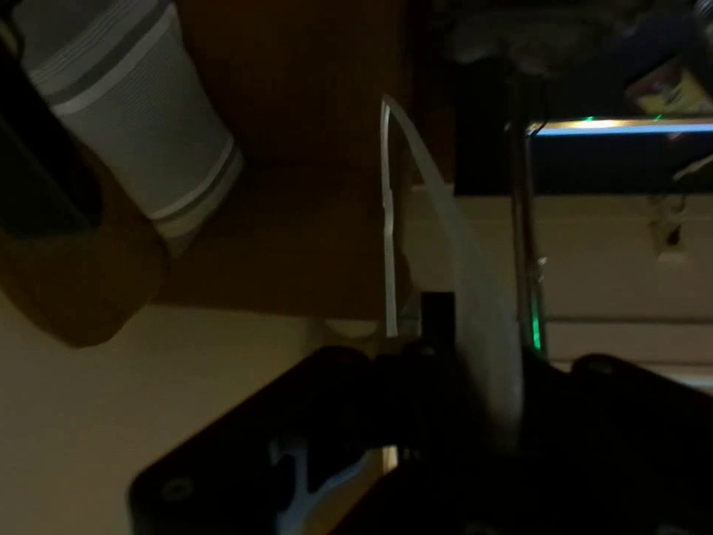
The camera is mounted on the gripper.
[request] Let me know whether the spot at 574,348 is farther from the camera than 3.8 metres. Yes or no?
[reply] No
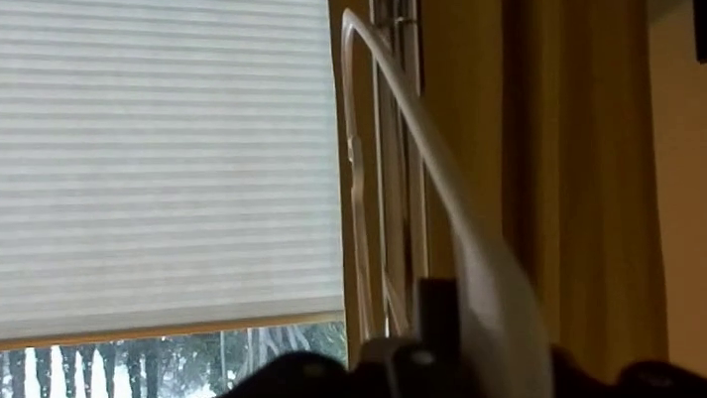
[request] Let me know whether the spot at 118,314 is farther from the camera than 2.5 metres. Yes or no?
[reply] No
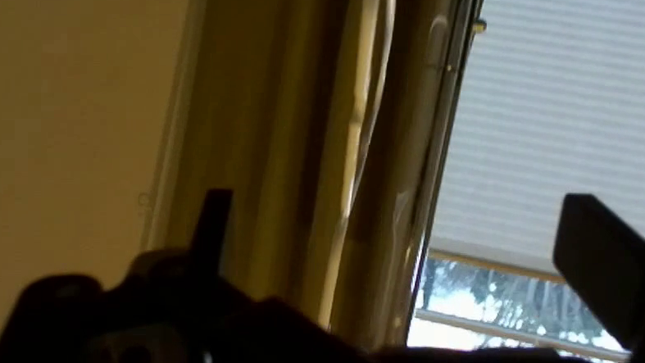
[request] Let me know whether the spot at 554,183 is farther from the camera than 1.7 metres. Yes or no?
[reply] No
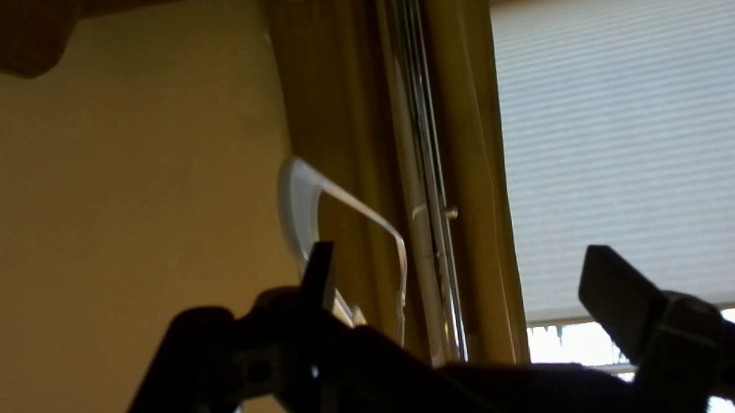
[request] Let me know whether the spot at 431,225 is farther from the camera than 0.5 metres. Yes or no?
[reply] No
